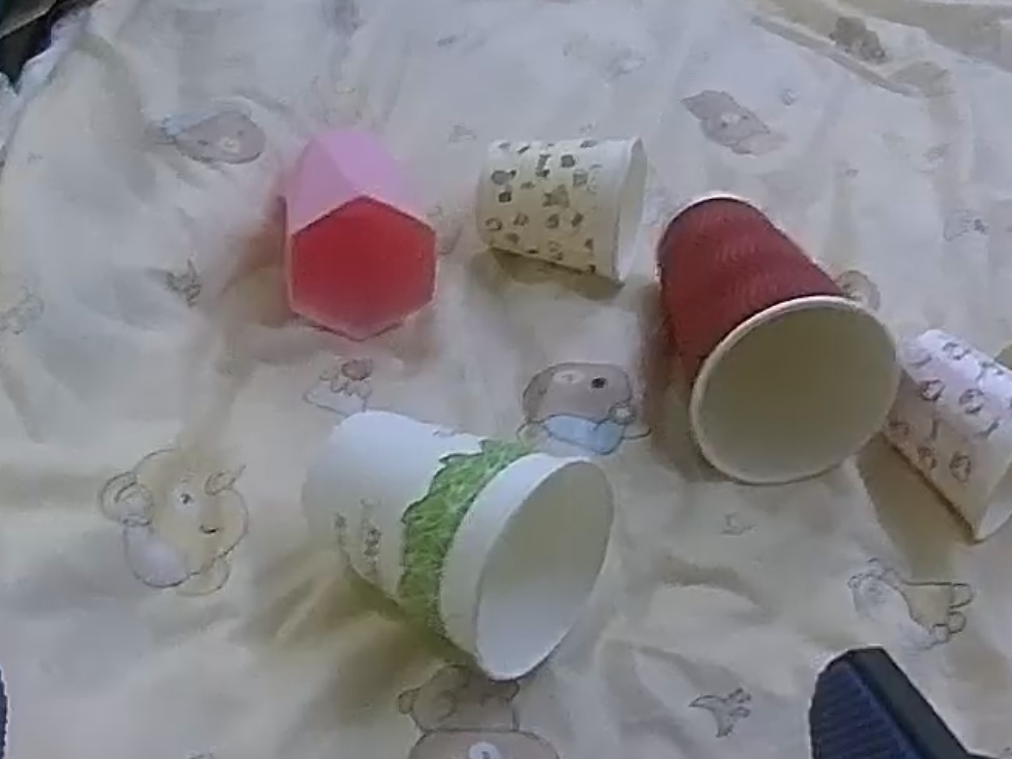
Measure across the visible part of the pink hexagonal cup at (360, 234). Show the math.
Physical size ≈ 6.0 cm
Edges: (285, 236), (433, 233)
Size in pixels = sqrt((433 - 285)^2 + (236 - 233)^2) = 148 px
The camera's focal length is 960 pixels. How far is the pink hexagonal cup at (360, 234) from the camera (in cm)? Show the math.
Depth = focal length * physical size / size in pixels = 960 * 6.0 / 148 = 38.9 cm
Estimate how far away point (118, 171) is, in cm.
42.3
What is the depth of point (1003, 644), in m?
0.303
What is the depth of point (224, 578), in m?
0.313
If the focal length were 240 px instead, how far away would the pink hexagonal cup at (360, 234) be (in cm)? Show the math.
Depth = focal length * physical size / size in pixels = 240 * 6.0 / 148 = 9.7 cm
